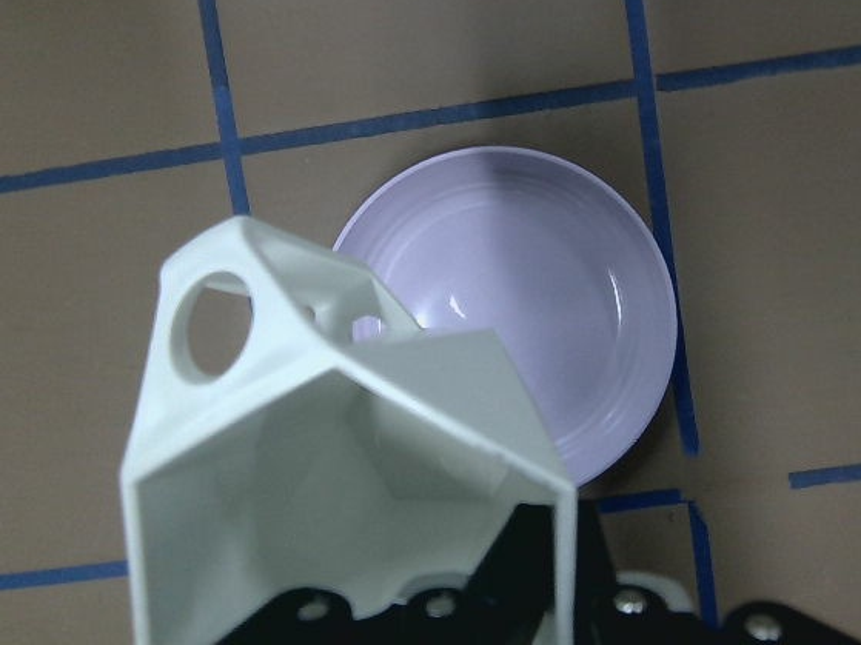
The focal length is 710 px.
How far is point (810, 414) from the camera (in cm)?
42.0
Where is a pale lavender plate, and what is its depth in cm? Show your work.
Pixel: (509, 240)
Endpoints: (419, 165), (659, 399)
Span in pixels = √((659 - 419)² + (399 - 165)²) = 335 px
True span ≈ 18.6 cm
Depth = focal length · true span / span in pixels = 710 · 18.6 / 335 = 39.4 cm
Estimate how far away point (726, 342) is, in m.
0.417
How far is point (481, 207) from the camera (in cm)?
40.8
